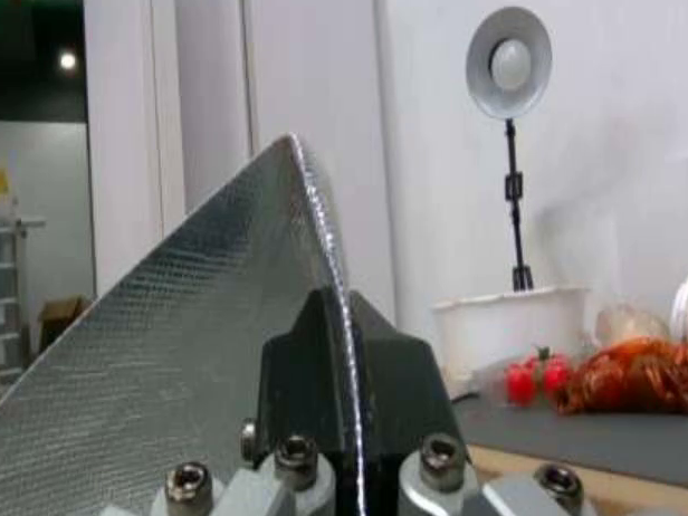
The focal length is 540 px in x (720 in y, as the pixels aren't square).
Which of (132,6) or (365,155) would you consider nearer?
(132,6)

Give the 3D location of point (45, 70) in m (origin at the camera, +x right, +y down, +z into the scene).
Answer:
(-2.846, -1.341, 5.018)

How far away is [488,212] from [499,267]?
10.2cm

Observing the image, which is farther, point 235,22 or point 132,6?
point 235,22

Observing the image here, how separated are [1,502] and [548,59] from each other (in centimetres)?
84.5

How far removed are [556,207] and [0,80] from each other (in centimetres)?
538.2

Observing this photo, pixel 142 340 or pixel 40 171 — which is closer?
pixel 142 340

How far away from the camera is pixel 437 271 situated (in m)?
1.497

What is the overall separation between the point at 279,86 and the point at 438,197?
0.480m

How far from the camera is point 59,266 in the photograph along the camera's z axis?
497.3cm

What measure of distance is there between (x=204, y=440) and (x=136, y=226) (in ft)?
3.982

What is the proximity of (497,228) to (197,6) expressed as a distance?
0.894m

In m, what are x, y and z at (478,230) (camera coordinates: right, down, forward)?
(0.319, -0.046, 1.346)

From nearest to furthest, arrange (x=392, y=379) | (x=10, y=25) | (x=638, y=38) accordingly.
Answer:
(x=392, y=379), (x=638, y=38), (x=10, y=25)

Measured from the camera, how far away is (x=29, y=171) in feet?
15.937

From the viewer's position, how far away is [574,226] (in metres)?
1.105

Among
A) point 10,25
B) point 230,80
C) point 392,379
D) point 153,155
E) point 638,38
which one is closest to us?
point 392,379

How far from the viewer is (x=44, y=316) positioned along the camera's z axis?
4269 mm

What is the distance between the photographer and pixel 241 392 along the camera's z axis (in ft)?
0.545

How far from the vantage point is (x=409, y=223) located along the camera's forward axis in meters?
1.602

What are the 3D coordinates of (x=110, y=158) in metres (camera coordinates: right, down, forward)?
(-0.631, -0.202, 1.432)

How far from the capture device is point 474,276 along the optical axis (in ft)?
4.487

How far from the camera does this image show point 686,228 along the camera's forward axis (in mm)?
872
